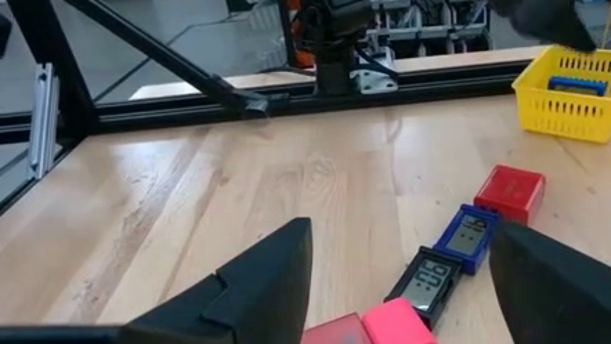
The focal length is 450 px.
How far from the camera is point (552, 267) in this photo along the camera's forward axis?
7.3 centimetres

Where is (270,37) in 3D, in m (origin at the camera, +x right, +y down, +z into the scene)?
(-0.202, -0.792, 2.658)

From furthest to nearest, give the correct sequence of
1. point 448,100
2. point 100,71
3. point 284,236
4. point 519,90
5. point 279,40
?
1. point 100,71
2. point 279,40
3. point 448,100
4. point 519,90
5. point 284,236

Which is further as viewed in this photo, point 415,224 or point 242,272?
point 415,224

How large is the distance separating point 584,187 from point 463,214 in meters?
0.127

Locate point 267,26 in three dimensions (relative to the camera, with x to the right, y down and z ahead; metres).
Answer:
(-0.215, -0.846, 2.621)

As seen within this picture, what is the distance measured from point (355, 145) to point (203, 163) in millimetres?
178

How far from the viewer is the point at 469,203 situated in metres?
0.393

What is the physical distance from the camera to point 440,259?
32.2 centimetres

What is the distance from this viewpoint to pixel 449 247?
33.4cm

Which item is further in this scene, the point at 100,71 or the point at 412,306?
the point at 100,71

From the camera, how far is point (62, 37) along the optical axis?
59.3 cm

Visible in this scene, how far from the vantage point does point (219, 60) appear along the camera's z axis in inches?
128.77

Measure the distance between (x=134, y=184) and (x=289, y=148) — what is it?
176 mm

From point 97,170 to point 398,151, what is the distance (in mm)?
358

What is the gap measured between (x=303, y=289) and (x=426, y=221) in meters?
0.306

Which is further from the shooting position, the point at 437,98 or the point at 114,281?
the point at 437,98

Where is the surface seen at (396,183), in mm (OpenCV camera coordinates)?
(91, 11, 441)

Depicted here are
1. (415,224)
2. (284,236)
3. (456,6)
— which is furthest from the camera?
(456,6)

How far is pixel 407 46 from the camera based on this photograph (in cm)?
210.8

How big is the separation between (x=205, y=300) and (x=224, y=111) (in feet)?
1.877

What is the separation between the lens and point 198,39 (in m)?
3.853

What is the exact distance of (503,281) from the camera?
9.2cm
